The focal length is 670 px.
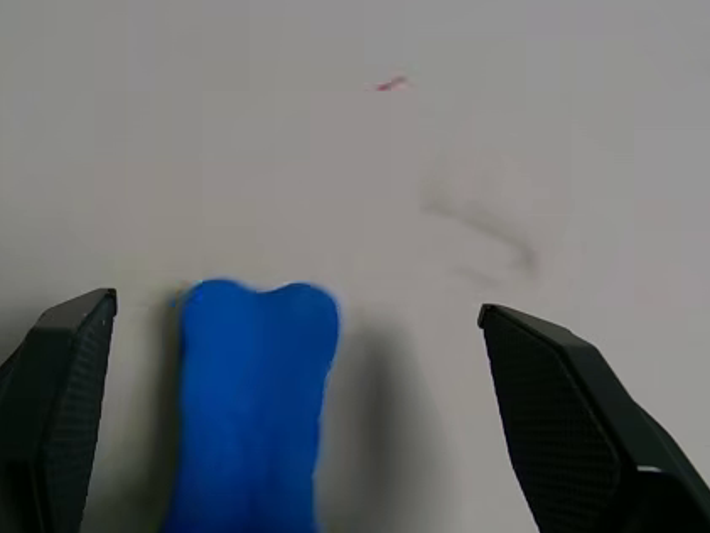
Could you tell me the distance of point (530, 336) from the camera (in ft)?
0.399

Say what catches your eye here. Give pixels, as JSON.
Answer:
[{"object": "eraser", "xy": [252, 414]}]

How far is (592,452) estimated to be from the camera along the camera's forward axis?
0.098 meters

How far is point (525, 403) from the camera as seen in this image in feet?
0.399

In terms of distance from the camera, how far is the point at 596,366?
0.109 meters

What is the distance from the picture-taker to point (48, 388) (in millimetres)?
84

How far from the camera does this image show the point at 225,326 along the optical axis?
0.141 metres
